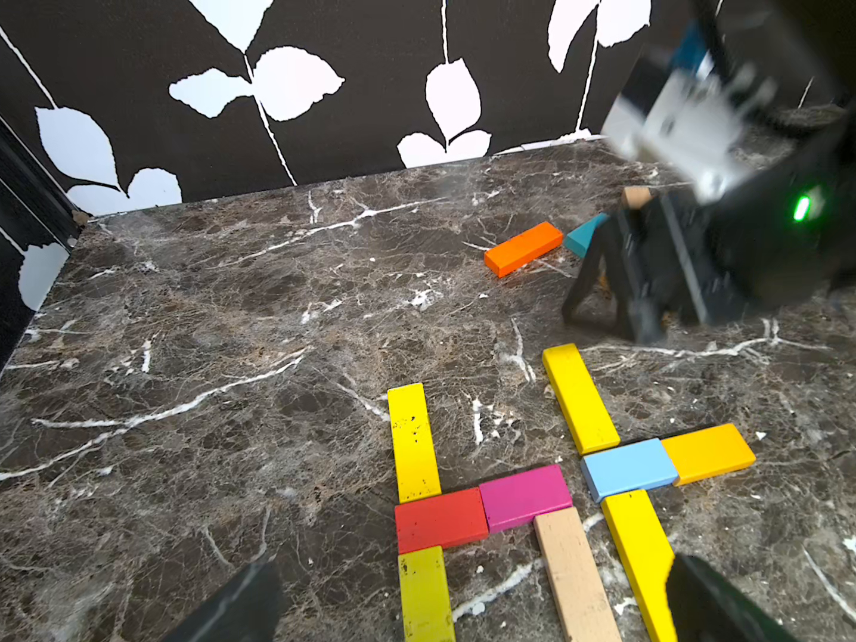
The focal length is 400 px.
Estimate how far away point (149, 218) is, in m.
0.51
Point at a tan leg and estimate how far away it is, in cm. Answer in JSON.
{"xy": [580, 598], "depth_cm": 24.0}
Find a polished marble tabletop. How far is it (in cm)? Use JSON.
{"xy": [215, 371], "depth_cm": 36.5}
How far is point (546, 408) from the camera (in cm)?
33.4
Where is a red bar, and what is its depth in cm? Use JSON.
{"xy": [440, 518], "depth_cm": 26.9}
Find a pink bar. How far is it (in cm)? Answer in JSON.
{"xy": [524, 496], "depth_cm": 27.7}
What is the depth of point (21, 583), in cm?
26.6
